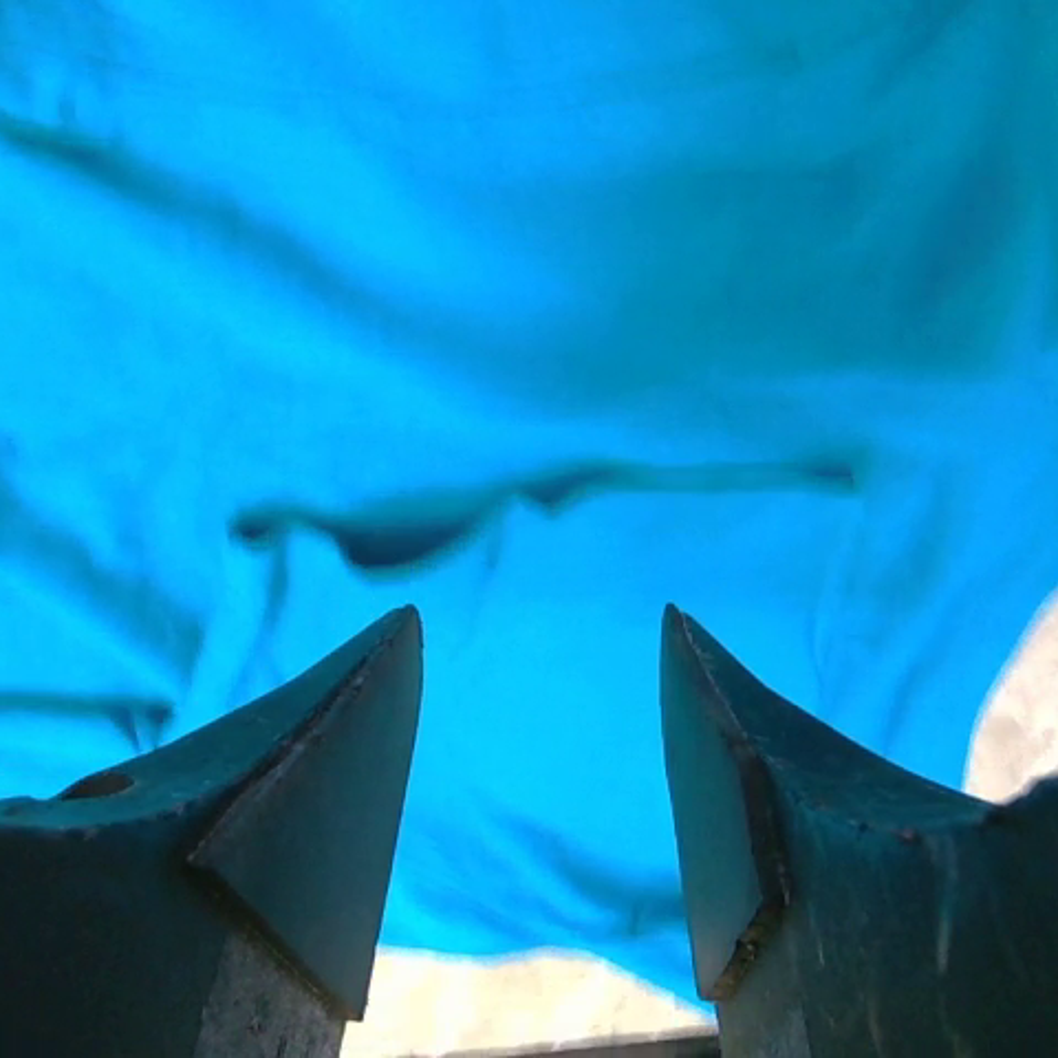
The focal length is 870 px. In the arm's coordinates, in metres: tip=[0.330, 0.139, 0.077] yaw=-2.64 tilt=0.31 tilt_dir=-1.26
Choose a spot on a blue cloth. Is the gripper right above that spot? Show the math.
Blue cloth: pixel (274, 320)
Where the gripper would land: (532, 460)
Error right in the picture ≈ -0.051 m
Error up in the picture ≈ 0.035 m
Picture right, in the arm's axes = (cos(yaw), sin(yaw)) = (cos(-2.64), sin(-2.64)) = (-0.877, -0.481)
Picture up, in the arm's axes = (-sin(yaw), cos(yaw)) = (0.481, -0.877)
Move = error right × picture right + error up × picture up = -0.051 × (-0.877, -0.481) + 0.035 × (0.481, -0.877) = (0.062, -0.006) m
Goal = tip + move = (0.330, 0.139) + (0.062, -0.006) = (0.392, 0.133) m
Length of the move = √(0.062² + (-0.006)²) = 0.062 m
Lined up (within 0.02 m)? 0.062 ≥ 0.02, so no
